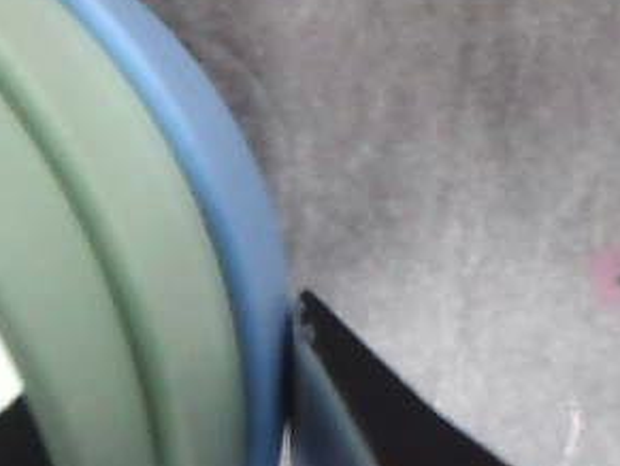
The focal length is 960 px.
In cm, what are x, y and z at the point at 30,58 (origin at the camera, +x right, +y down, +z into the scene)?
(-2.7, -1.7, 9.1)

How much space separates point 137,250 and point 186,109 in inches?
1.10

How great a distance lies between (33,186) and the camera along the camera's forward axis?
8.5cm

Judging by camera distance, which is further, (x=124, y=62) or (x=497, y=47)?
(x=497, y=47)

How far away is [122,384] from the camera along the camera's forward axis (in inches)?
3.51

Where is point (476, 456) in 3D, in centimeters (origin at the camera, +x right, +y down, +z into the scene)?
(1.5, 2.0, 9.4)

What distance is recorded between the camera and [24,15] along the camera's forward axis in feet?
0.323

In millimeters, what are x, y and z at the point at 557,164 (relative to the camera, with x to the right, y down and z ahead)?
(41, -12, 166)

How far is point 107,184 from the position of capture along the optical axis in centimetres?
9.3

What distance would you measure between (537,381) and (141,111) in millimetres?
95

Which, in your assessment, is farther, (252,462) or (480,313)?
(480,313)

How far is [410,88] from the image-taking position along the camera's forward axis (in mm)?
169

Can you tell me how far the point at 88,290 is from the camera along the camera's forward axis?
87mm

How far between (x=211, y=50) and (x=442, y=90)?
1.68 inches

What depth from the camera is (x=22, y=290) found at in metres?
0.078

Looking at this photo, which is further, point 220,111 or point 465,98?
point 465,98

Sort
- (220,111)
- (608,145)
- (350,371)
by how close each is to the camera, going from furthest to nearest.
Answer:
1. (608,145)
2. (220,111)
3. (350,371)

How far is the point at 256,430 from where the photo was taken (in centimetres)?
11.7

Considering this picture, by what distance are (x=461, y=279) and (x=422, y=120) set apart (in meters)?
0.029

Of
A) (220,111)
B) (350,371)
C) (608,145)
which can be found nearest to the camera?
(350,371)

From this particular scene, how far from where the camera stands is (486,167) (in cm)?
16.9

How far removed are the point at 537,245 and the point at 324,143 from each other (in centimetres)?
4.0
